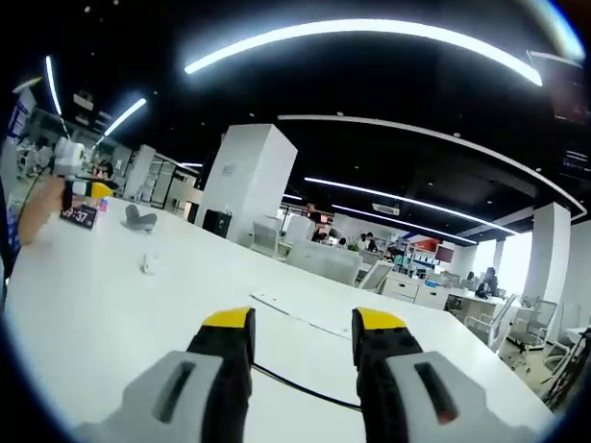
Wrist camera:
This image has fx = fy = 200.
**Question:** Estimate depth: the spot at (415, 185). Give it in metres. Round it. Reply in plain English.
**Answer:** 4.0 m.

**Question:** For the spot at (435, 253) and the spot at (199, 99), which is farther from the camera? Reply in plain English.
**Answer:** the spot at (435, 253)

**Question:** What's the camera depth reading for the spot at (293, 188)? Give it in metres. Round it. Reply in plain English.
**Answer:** I'd estimate 5.4 m.

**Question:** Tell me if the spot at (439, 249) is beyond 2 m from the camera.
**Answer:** yes

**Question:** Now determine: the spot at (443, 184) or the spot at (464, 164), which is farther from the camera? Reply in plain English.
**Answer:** The spot at (443, 184), it's more distant.

